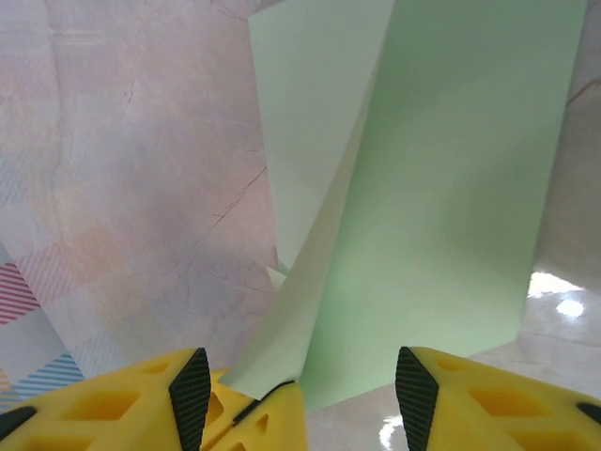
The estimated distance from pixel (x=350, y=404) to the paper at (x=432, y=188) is 122 mm.
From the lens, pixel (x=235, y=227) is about 181 mm away.
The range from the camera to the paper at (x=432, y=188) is 110 mm.
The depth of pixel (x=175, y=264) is 236 mm.
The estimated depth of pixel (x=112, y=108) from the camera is 206 mm.
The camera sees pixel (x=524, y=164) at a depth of 94 mm.
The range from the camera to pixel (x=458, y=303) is 120 mm.
